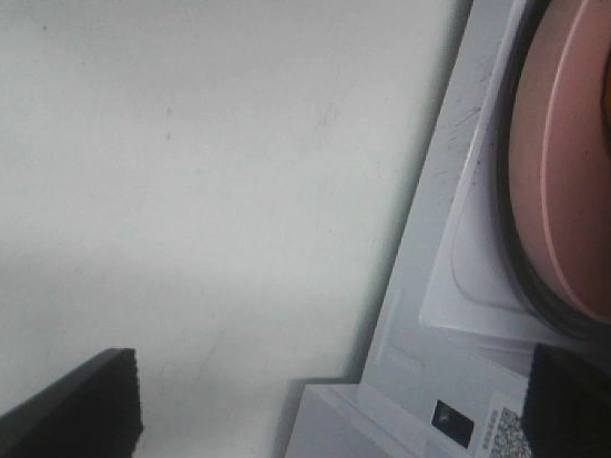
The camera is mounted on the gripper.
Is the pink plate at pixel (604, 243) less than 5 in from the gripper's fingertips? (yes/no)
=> no
